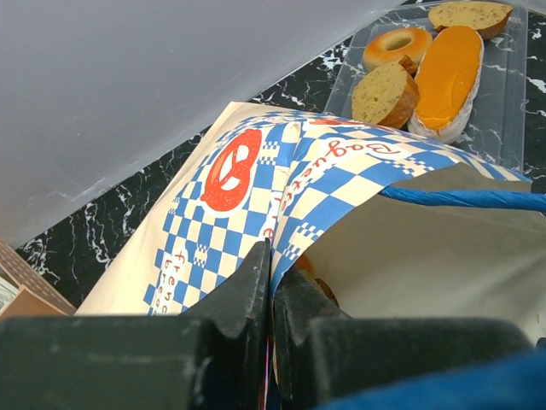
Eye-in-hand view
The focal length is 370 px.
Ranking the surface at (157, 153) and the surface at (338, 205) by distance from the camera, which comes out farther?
The surface at (157, 153)
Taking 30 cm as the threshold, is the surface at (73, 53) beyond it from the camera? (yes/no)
Yes
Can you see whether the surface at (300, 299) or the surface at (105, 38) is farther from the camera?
The surface at (105, 38)
